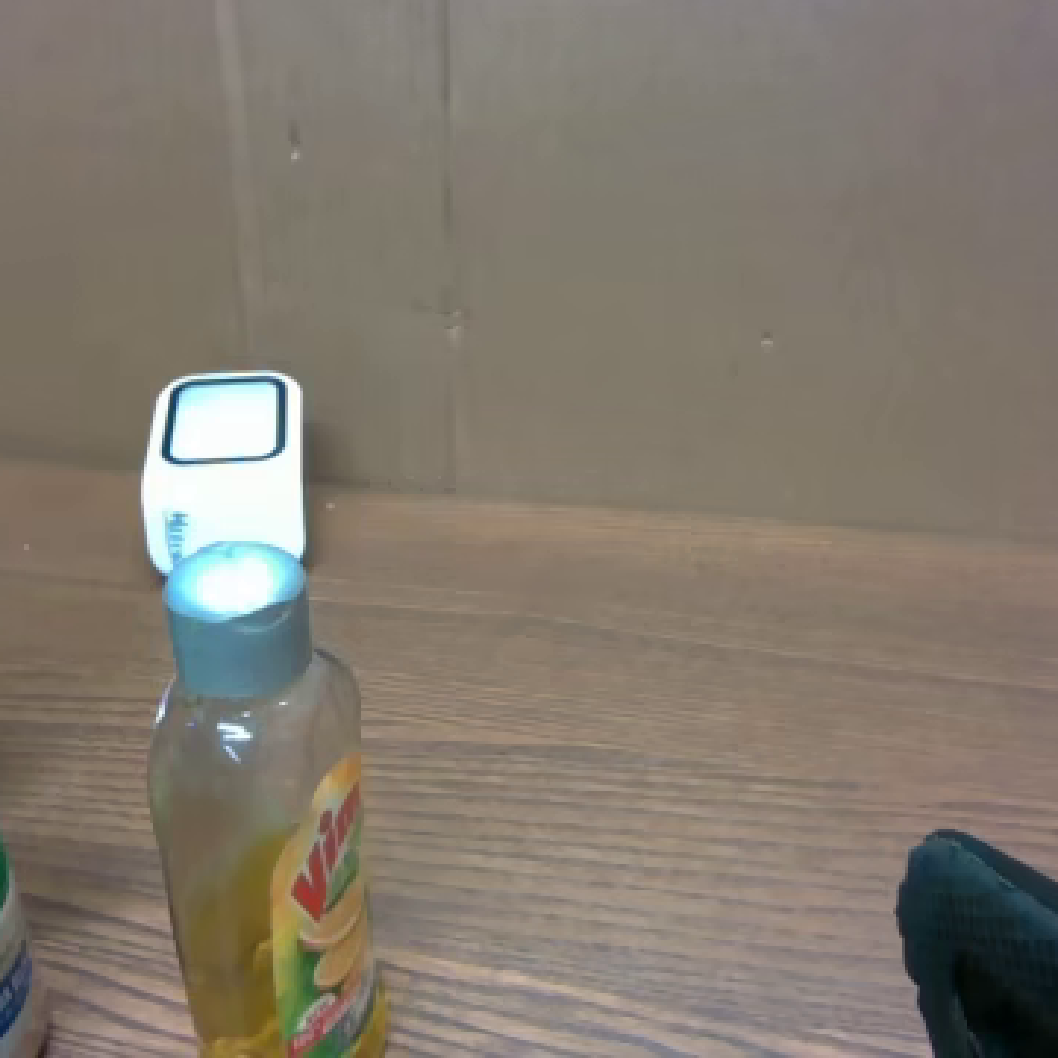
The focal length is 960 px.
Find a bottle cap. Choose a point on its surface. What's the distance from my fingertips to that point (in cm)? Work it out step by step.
Where the fingertips would meet: at (445, 874), depth ≈ 9.5 cm
Bottle cap: at (236, 583), depth ≈ 20.6 cm
Forward = object depth − fingertip depth = 20.6 − 9.5 = 11.1 cm
Right of the fingertips ≈ -4.5 cm
Down from the fingertips ≈ -2.2 cm
Total distance = √(forward² + right² + down²) = √(11.1² + (-4.5)² + (-2.2)²) = 12.2 cm
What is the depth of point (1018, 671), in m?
0.452
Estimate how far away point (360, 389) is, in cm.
65.0
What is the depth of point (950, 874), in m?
0.087
